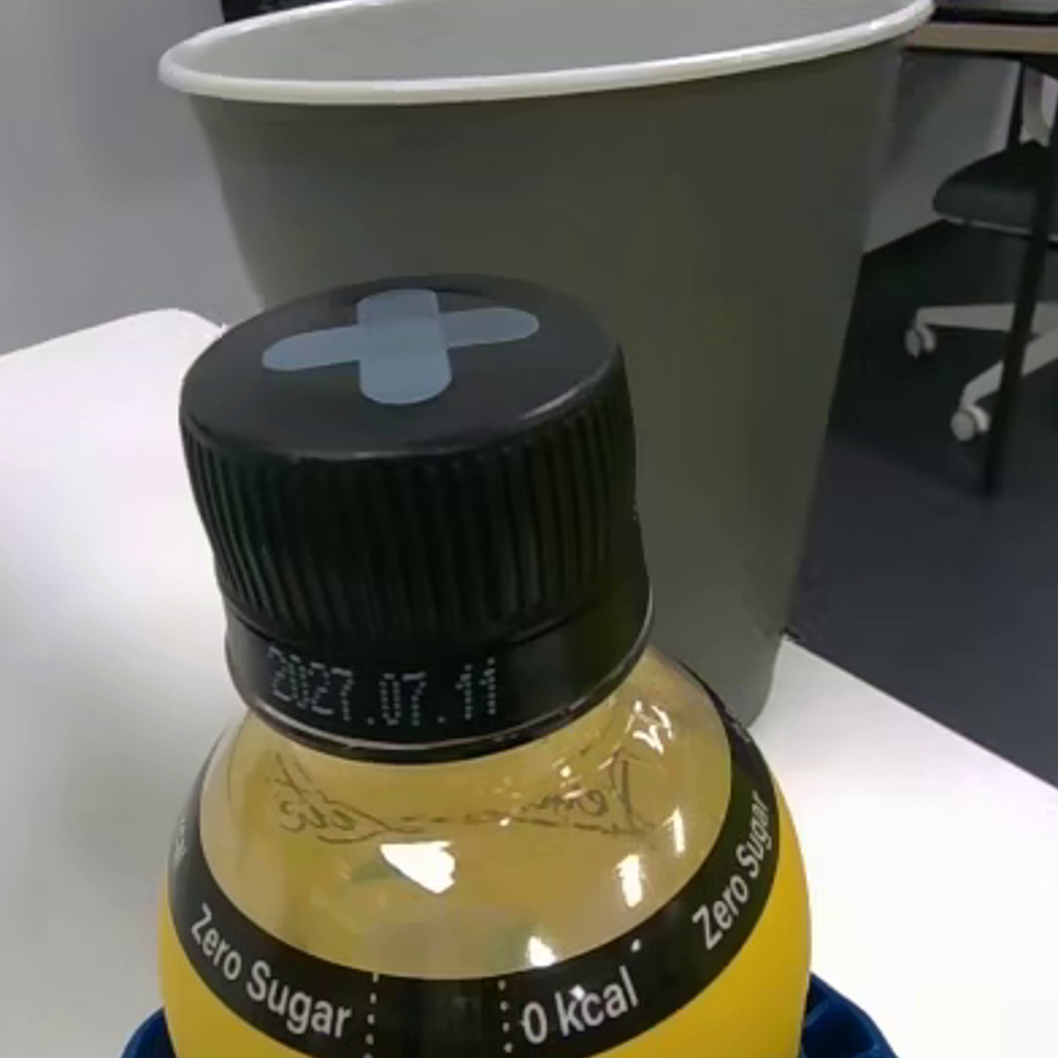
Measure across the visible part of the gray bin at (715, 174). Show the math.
Actual size ≈ 17.1 cm
Opposite edges: (228, 208), (837, 352)
Size in pixels = √((837 - 228)² + (352 - 208)²) = 626 px
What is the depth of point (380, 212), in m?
0.242
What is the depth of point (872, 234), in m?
2.879
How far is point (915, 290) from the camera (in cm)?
275.1
